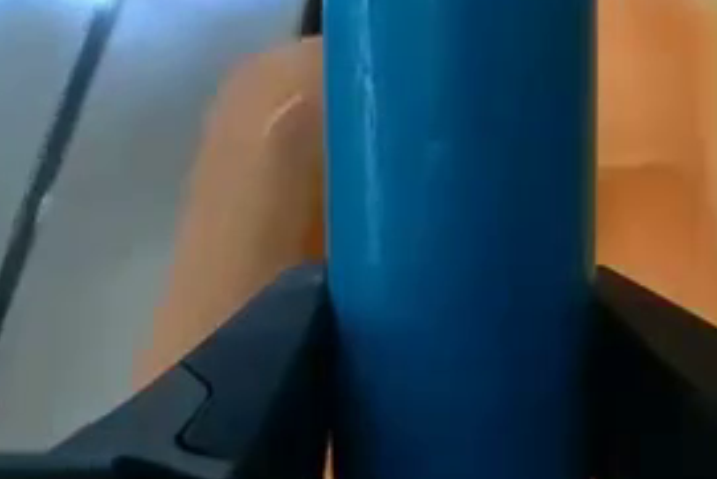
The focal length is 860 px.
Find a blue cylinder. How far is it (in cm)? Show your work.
Location: (459, 43)
Edges: (329, 273), (591, 273)
Size in the image = 591 - 329 = 262 px
Real size ≈ 2.5 cm
Distance from the camera = focal length · real size / size in the image = 860 · 2.5 / 262 = 8.2 cm
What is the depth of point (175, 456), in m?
0.061
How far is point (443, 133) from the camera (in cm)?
7.7
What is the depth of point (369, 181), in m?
0.080
